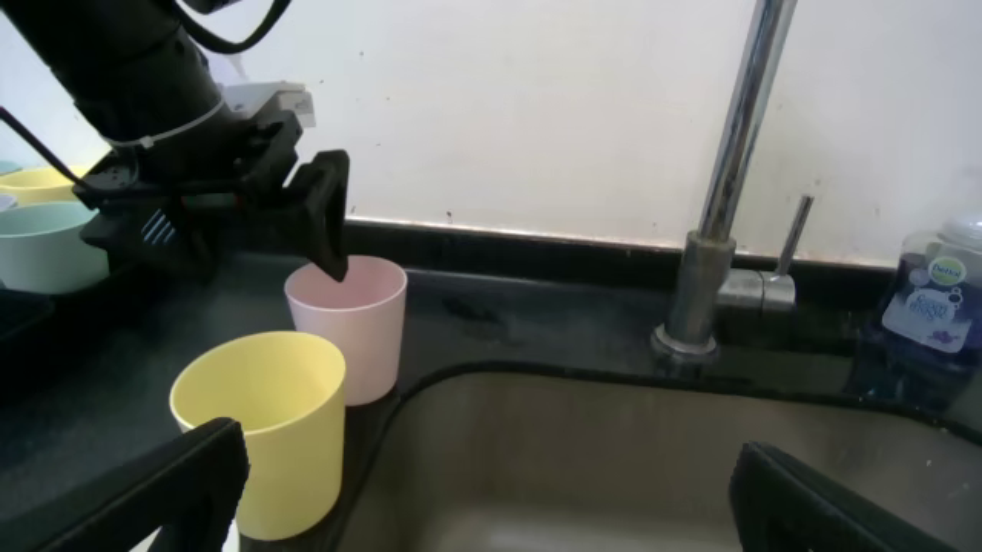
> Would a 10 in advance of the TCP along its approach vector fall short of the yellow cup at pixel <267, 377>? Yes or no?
no
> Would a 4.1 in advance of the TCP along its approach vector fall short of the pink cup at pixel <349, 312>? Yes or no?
yes
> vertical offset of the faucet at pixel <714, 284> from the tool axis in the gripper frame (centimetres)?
The gripper's vertical error to the faucet at pixel <714, 284>, expressed in its own frame, is 10.8 cm down.
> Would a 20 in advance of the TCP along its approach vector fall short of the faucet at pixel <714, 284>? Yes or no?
no
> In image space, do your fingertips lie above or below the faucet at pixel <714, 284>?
The fingertips appear below the faucet at pixel <714, 284> in the image.
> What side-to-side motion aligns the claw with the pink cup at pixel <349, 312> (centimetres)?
The left/right displacement of the pink cup at pixel <349, 312> relative to the tool tip is 8.8 cm to the left.
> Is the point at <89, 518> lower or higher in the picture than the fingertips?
The point at <89, 518> is lower in the picture.
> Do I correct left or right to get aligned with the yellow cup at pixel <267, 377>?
With respect to the fingers, the yellow cup at pixel <267, 377> is located on the left.
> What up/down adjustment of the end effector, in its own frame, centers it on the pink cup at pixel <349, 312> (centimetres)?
The up/down move of the end effector in its own frame that lines it up with the pink cup at pixel <349, 312> is 8.3 cm down.
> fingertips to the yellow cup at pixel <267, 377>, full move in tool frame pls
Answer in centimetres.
In the end effector's own frame, reaching the yellow cup at pixel <267, 377> takes a move of 12.6 cm to the left, 10.3 cm down and 14.8 cm forward.
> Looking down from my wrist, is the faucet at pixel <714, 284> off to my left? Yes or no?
no
